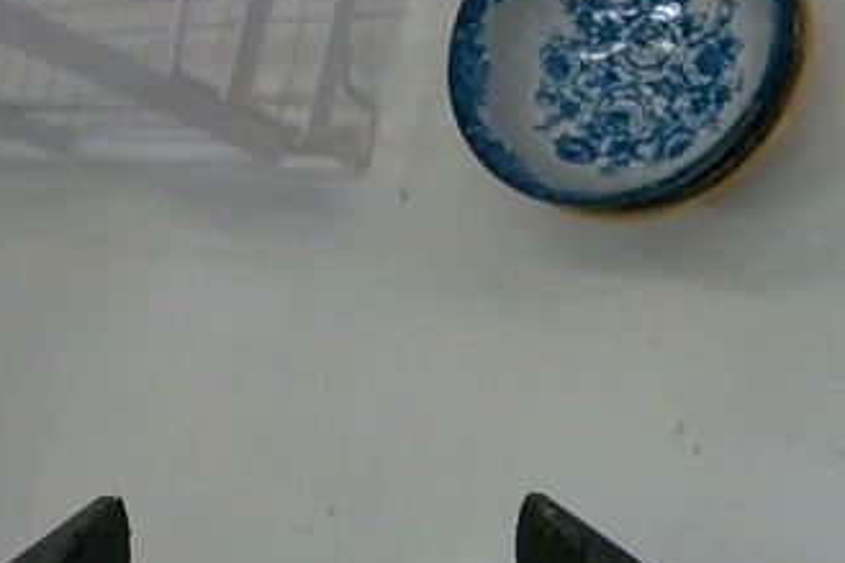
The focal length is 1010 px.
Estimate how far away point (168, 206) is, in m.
0.584
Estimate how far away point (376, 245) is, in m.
0.492
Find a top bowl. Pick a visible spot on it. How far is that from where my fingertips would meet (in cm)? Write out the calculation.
Where the fingertips would meet: pixel (323, 490), depth ≈ 14.9 cm
Top bowl: pixel (625, 42), depth ≈ 38.6 cm
Forward = object depth - fingertip depth = 38.6 - 14.9 = 23.7 cm
Right of the fingertips ≈ 11.3 cm
Down from the fingertips ≈ -14.3 cm
Distance = √(forward² + right² + down²) = √(23.7² + 11.3² + (-14.3)²) = 29.9 cm
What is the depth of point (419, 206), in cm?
48.0
